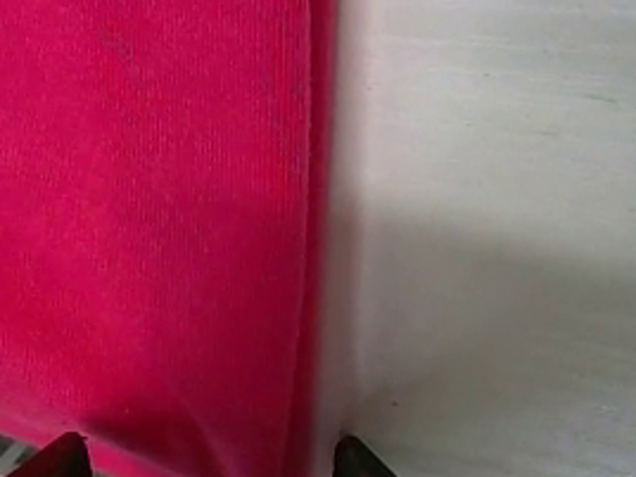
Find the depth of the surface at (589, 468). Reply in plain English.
Roughly 124 mm.

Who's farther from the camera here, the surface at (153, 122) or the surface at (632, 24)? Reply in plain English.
It's the surface at (153, 122).

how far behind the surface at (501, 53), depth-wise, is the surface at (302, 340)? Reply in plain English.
Estimated 32 mm.

